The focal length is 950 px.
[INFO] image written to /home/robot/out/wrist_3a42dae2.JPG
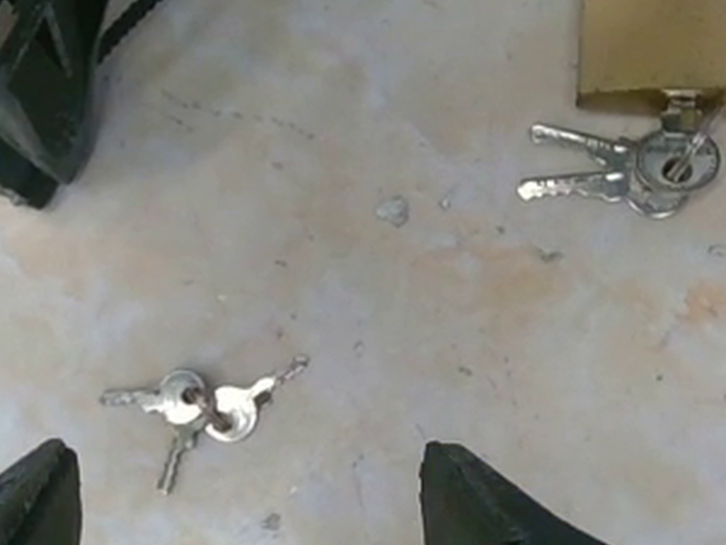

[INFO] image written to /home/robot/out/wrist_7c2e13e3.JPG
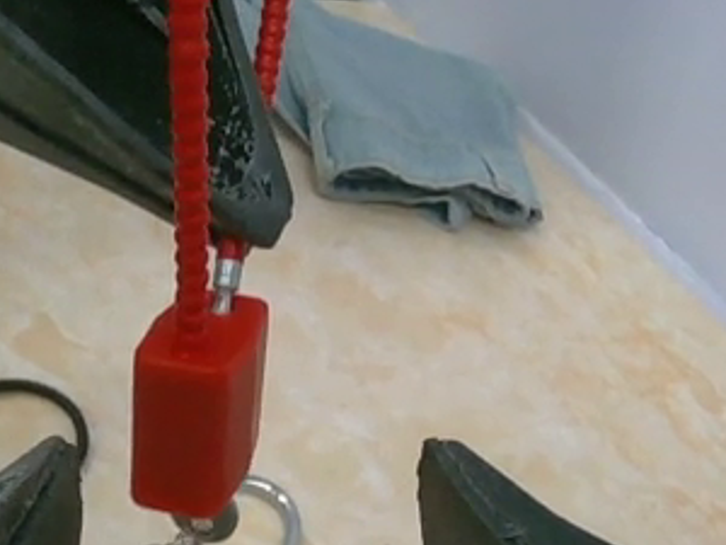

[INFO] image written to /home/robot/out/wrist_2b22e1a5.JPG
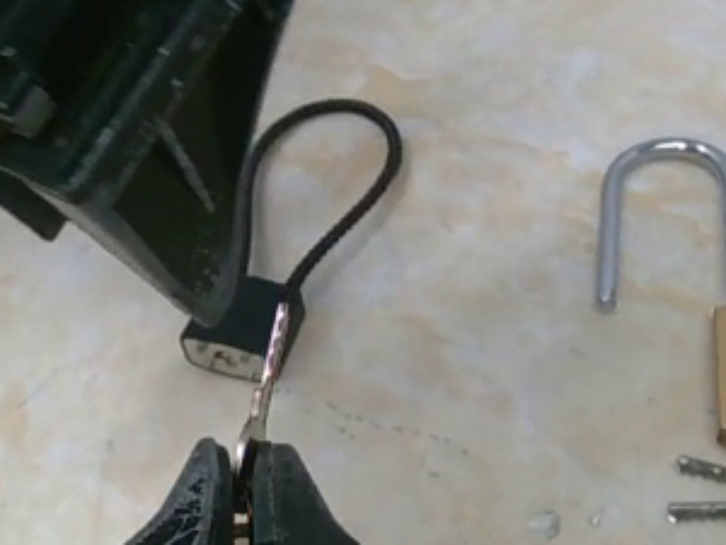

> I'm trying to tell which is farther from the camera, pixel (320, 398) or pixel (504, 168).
pixel (504, 168)
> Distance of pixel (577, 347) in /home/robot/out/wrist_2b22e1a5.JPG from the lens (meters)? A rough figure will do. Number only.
0.31
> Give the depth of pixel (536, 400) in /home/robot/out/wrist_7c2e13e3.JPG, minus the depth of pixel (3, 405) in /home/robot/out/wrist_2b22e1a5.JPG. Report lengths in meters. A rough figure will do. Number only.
0.20
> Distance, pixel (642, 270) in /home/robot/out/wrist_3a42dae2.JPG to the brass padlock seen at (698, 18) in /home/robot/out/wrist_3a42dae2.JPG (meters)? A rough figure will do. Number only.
0.06
